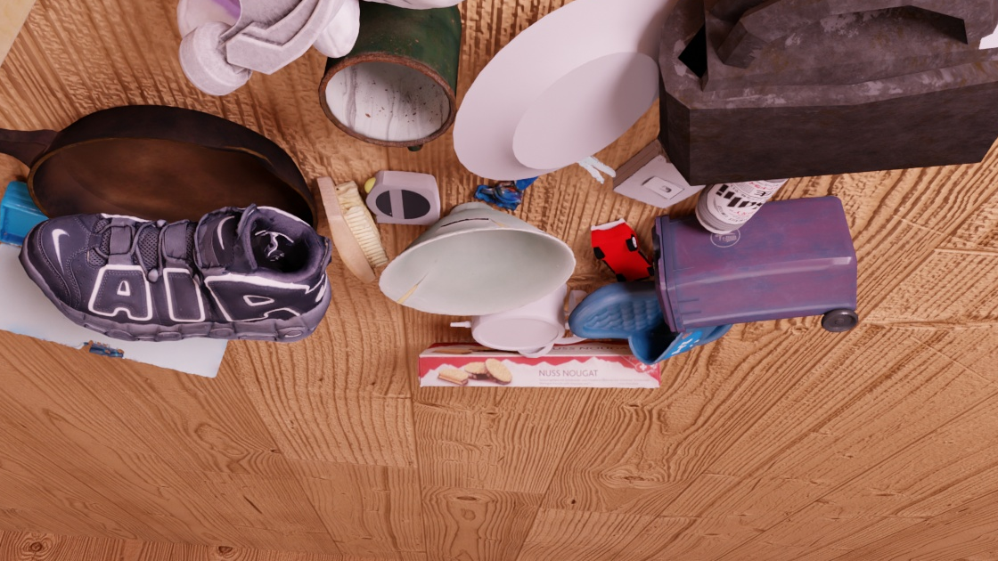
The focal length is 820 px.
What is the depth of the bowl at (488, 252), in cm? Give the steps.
Edges: (382, 271), (574, 271)
Physical size parallel to the image plane ≈ 17.1 cm
Apparent size = 574 - 382 = 192 px
Distance from the camera = focal length · physical size / apparent size = 820 · 17.1 / 192 = 73.0 cm
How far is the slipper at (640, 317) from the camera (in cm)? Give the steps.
Edges: (568, 318), (730, 327)
Physical size parallel to the image plane ≈ 16.3 cm
Apparent size = √((730 - 568)² + (327 - 318)²) = 162 px
Distance from the camera = focal length · physical size / apparent size = 820 · 16.3 / 162 = 82.5 cm
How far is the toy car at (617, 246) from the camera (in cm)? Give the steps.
Edges: (604, 223), (634, 280)
Physical size parallel to the image plane ≈ 6.1 cm
Apparent size = √((634 - 604)² + (280 - 223)²) = 64 px
Distance from the camera = focal length · physical size / apparent size = 820 · 6.1 / 64 = 78.2 cm
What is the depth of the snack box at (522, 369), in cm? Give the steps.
Edges: (418, 363), (660, 365)
Physical size parallel to the image plane ≈ 27.9 cm
Apparent size = √((660 - 418)² + (365 - 363)²) = 242 px
Distance from the camera = focal length · physical size / apparent size = 820 · 27.9 / 242 = 94.5 cm
